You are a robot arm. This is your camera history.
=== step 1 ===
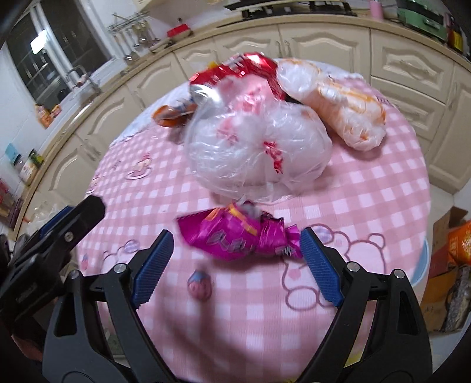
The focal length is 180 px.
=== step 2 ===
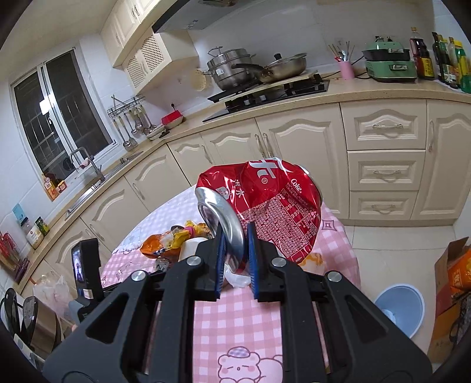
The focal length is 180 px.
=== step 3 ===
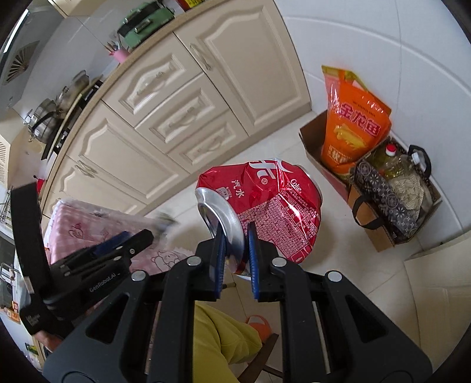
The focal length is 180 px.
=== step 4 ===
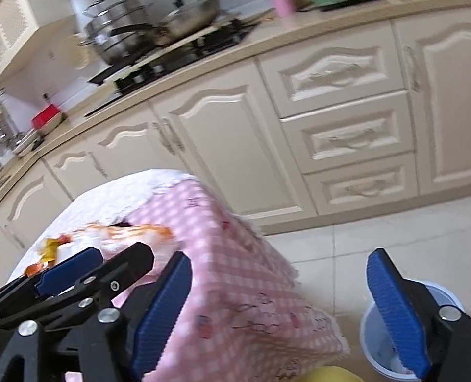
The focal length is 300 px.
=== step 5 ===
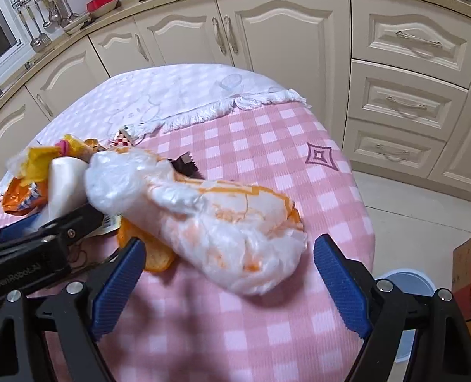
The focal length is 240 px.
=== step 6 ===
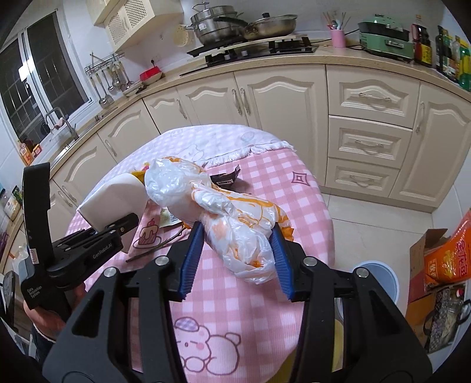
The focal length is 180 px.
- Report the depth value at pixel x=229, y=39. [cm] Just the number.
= 76.4
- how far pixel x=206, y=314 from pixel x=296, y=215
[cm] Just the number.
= 14.3
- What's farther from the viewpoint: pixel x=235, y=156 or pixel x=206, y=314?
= pixel x=235, y=156
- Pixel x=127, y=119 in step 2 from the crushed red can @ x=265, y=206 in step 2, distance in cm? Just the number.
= 192.3
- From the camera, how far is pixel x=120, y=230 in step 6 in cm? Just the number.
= 16.2
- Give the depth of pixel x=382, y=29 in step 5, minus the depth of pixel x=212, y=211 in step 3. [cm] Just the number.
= 31.3
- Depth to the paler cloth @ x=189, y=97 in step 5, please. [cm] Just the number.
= 25.7
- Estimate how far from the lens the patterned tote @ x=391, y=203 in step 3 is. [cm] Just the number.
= 33.7
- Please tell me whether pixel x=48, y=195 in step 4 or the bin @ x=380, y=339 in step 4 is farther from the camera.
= pixel x=48, y=195 in step 4
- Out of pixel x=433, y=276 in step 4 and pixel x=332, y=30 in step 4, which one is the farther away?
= pixel x=433, y=276 in step 4
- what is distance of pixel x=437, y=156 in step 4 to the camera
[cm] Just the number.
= 86.1
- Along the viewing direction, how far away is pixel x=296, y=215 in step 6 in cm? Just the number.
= 19.5
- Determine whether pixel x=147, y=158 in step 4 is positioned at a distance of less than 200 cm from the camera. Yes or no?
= Yes.
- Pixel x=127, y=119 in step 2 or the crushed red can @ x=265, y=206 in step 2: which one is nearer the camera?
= crushed red can @ x=265, y=206 in step 2
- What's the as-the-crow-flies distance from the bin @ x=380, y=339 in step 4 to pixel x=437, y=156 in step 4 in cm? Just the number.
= 63.7
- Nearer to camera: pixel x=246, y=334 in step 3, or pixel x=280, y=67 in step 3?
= pixel x=246, y=334 in step 3
